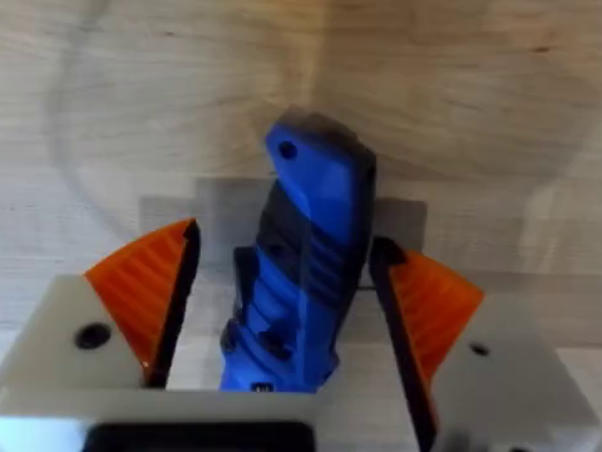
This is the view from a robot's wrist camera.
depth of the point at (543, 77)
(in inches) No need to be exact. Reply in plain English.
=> The point at (543, 77) has a depth from the camera of 7 in.
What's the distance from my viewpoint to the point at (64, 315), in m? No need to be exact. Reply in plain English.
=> Relative to the camera, the point at (64, 315) sits at a depth of 0.15 m.
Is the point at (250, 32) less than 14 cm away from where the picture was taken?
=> No.
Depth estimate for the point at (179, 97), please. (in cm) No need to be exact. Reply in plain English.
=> In this image, the depth of the point at (179, 97) is roughly 19 cm.
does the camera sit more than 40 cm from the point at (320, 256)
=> No.
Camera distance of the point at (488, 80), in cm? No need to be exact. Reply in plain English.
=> The point at (488, 80) has a depth from the camera of 19 cm.
